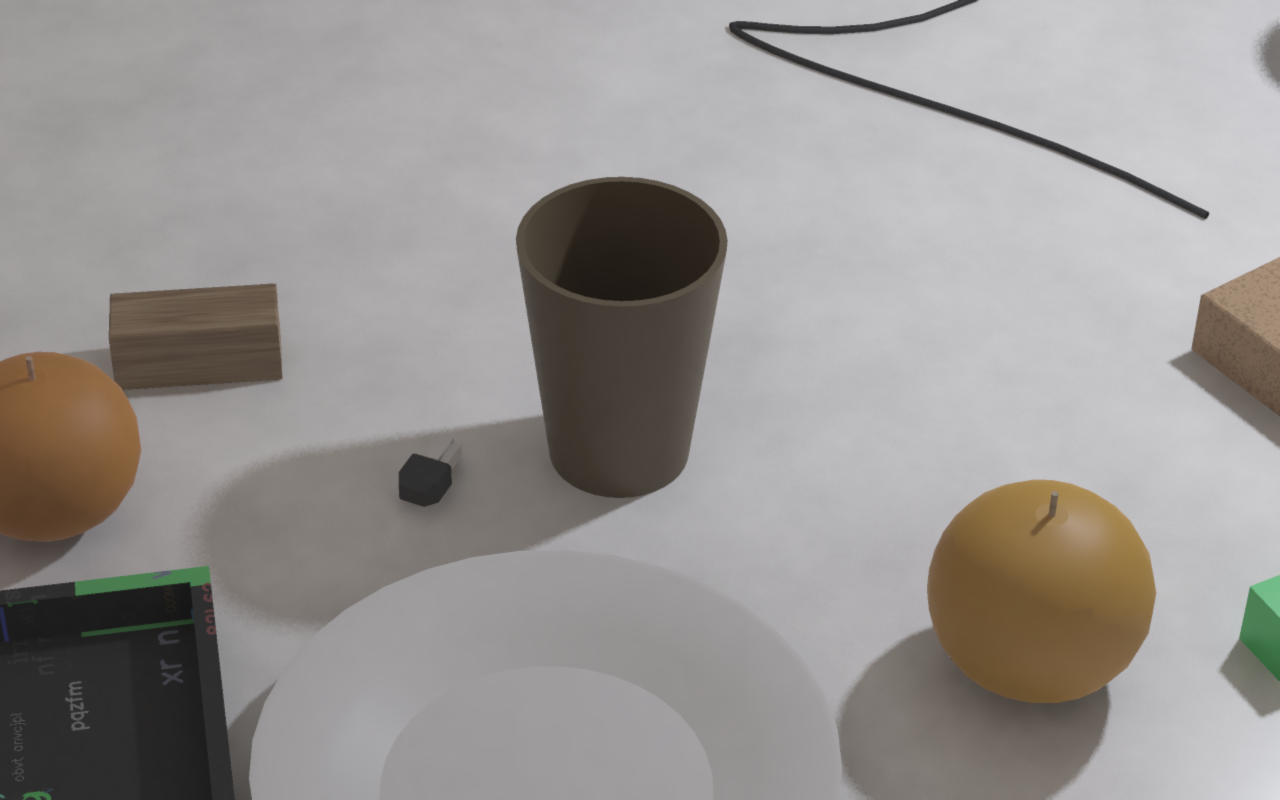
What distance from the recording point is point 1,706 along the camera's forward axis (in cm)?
106.0

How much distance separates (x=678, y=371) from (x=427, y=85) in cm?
31.2

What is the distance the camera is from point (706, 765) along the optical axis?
3.418 feet

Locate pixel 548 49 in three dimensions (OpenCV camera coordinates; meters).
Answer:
(-0.044, -0.167, 1.392)

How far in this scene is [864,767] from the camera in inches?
41.25

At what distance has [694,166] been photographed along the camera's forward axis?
1322 mm

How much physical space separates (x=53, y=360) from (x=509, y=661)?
21.0 cm

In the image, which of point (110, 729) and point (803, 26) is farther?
point (803, 26)

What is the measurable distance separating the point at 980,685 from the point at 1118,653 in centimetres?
5.3

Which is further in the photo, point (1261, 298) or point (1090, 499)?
point (1261, 298)

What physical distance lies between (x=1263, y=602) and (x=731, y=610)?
19.6cm

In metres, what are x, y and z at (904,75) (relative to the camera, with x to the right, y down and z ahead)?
(0.125, -0.154, 1.380)

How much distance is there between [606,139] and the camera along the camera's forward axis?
1.34 m

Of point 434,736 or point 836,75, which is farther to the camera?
point 836,75

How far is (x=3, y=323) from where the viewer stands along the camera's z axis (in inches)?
48.45

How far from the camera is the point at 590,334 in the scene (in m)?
1.09

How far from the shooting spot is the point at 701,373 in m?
1.13
